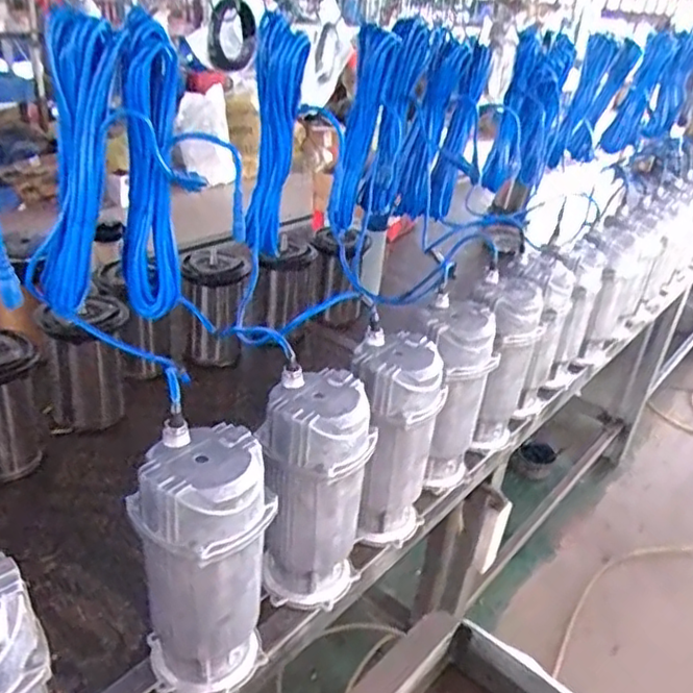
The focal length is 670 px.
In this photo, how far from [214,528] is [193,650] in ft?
0.55

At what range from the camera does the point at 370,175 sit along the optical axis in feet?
4.41

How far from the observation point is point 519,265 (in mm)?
1243

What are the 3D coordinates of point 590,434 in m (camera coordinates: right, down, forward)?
(0.943, 0.339, 2.600)

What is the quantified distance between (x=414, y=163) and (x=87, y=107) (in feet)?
2.54

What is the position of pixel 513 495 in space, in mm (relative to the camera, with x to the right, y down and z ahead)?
(643, 575, 2585)

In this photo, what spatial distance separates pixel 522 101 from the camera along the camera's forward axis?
1594mm

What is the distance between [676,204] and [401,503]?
1290 millimetres

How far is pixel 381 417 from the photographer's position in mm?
881

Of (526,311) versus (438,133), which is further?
(438,133)

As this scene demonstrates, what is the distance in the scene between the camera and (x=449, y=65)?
1321 mm

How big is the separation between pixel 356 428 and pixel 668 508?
2.20 metres

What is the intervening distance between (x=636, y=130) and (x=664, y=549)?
1.46 m

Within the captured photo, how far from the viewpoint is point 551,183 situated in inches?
93.79

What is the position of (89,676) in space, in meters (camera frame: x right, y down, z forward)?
(-0.303, 0.388, 0.781)

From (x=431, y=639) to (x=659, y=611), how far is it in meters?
1.49

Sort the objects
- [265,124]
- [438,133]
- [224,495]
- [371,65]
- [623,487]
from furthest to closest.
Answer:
[623,487] > [438,133] > [371,65] > [265,124] > [224,495]

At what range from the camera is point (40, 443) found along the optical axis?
3.485ft

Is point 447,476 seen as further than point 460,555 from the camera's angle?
No

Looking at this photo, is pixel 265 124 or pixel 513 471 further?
pixel 513 471

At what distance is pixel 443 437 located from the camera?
1063mm

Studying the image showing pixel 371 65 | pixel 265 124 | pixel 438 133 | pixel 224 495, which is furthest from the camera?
pixel 438 133

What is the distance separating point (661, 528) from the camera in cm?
241.1
